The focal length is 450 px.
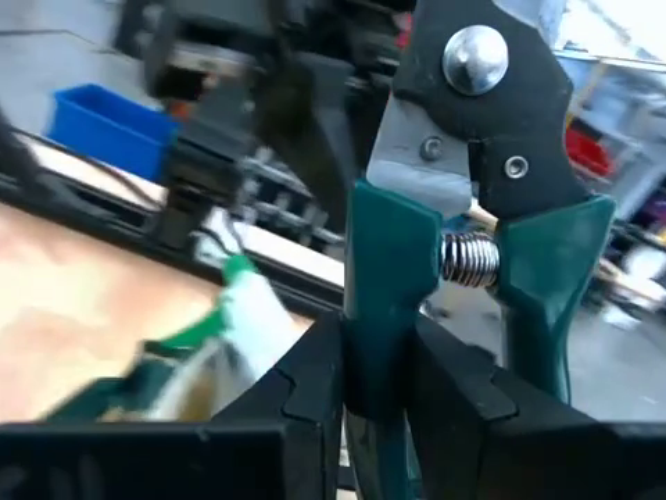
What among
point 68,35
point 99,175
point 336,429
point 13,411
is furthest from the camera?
point 68,35

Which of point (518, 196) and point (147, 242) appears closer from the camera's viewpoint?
point (518, 196)

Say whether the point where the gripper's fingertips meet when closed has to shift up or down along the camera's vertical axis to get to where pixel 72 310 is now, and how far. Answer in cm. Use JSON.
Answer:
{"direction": "down", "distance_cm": 3.2}

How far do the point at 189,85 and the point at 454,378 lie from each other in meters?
0.180

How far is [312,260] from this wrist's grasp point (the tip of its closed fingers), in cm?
54.9

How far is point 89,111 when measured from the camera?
1.861 meters

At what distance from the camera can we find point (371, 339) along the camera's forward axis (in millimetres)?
94

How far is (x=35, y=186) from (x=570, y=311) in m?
0.493

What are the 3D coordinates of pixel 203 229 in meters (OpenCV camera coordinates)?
(-0.151, -0.023, 0.518)

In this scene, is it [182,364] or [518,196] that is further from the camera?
[182,364]

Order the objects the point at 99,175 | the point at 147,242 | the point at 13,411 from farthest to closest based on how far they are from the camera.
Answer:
the point at 99,175, the point at 147,242, the point at 13,411

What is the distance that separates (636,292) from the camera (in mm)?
2706

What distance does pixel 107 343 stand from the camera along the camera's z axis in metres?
0.364

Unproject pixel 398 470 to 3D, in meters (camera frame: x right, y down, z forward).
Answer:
(0.014, 0.048, 0.097)

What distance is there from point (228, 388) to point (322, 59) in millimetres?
157

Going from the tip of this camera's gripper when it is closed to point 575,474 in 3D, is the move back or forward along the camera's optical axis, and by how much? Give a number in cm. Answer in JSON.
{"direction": "back", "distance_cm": 6.8}

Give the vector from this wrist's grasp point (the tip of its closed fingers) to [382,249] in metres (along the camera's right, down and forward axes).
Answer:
(0.002, -0.020, -0.014)

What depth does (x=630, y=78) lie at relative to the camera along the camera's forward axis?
3.924 metres

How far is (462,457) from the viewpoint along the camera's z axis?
0.066 m

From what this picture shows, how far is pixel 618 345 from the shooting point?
3.860m

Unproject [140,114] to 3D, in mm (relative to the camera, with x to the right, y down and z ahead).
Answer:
(-917, -644, 2118)

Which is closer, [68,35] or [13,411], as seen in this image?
[13,411]

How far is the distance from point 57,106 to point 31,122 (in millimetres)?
291

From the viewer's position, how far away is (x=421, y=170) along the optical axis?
0.100 metres

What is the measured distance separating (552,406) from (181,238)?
46.9 cm

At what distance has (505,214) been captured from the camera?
4.04 inches

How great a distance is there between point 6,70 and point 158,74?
2.847 metres
